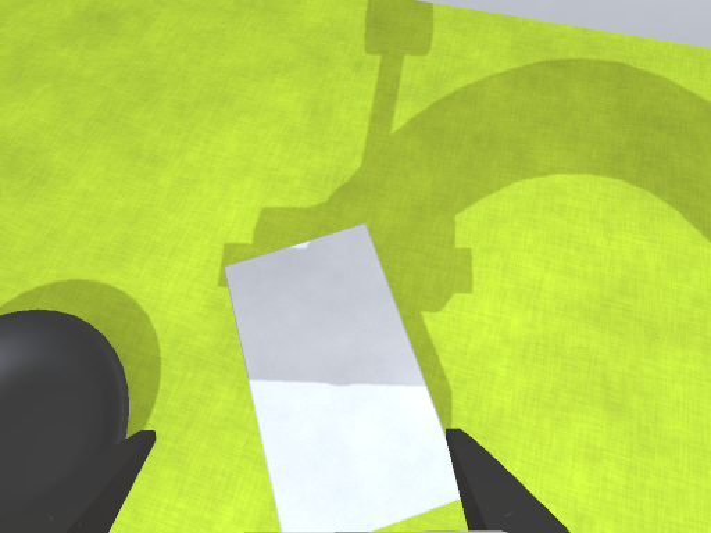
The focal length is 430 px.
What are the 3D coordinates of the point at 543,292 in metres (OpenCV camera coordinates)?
(0.114, 0.016, 0.258)

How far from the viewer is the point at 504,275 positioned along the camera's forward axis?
263 millimetres

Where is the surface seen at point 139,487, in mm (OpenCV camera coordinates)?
(-115, 118, 227)

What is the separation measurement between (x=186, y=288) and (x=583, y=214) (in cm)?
26.0

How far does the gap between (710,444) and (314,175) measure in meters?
0.276

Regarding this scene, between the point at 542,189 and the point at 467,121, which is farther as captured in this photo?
the point at 467,121

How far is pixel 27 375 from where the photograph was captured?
24.9 centimetres

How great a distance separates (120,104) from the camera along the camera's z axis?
33.0 cm

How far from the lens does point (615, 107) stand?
1.008 feet

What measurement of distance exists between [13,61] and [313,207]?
29.5 centimetres

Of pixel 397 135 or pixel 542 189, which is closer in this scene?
pixel 542 189

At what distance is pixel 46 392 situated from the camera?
0.245 meters

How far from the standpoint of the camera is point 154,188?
30.0 cm

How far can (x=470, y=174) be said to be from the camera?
29.2cm

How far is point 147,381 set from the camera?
0.249 m

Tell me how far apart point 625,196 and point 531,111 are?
3.47 inches

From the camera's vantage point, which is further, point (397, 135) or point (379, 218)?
point (397, 135)
